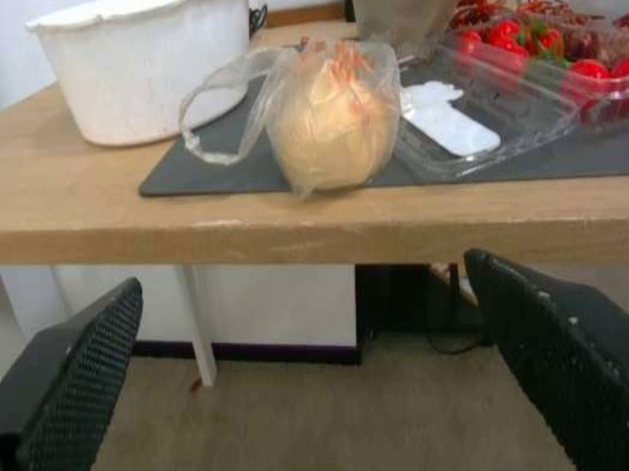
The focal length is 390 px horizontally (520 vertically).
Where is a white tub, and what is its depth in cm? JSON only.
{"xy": [128, 53], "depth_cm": 32.6}
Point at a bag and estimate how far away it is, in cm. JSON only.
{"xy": [325, 105], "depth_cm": 22.6}
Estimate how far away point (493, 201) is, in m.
0.218
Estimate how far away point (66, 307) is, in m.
1.220
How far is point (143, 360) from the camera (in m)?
1.208
